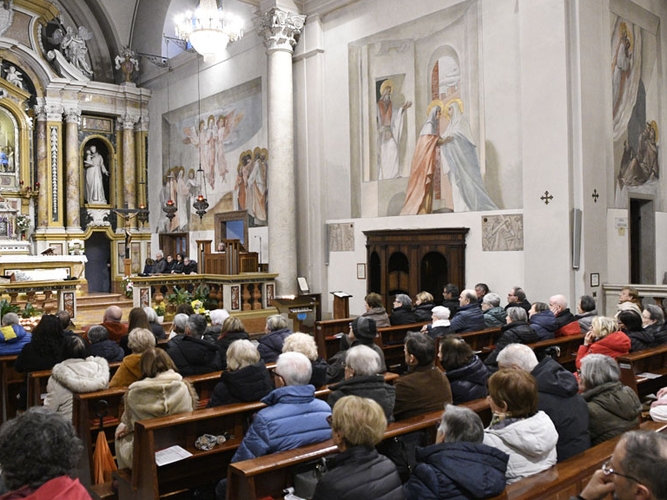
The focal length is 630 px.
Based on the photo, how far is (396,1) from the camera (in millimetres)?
11917

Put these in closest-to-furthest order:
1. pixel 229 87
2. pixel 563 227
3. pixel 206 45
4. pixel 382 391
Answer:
pixel 382 391 → pixel 563 227 → pixel 206 45 → pixel 229 87

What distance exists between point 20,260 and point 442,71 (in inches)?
403

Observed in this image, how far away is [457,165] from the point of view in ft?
35.9

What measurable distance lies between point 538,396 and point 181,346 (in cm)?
320

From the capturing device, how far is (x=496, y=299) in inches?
329

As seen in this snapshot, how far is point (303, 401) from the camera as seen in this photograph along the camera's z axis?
3483 mm

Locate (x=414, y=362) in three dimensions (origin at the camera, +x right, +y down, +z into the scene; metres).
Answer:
(0.52, 0.72, 4.07)

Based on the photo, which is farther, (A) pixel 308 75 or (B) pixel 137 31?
(B) pixel 137 31

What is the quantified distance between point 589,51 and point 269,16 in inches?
257

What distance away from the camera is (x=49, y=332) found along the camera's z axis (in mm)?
5511

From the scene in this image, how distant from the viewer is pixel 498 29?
34.1 ft

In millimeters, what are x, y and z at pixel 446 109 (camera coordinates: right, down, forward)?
(1991, -2470, 11136)

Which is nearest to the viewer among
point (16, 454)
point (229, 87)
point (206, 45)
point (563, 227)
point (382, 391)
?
point (16, 454)

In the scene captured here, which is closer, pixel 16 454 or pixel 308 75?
pixel 16 454

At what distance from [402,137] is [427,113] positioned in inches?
26.5

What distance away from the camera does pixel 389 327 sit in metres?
8.04

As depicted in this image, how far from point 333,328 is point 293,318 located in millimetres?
4152

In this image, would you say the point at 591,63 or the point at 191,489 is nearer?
the point at 191,489

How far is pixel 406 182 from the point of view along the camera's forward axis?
1172 centimetres

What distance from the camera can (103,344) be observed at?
571 centimetres

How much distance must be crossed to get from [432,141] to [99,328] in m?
7.34

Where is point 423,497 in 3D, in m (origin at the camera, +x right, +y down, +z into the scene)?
(0.36, 1.00, 2.54)
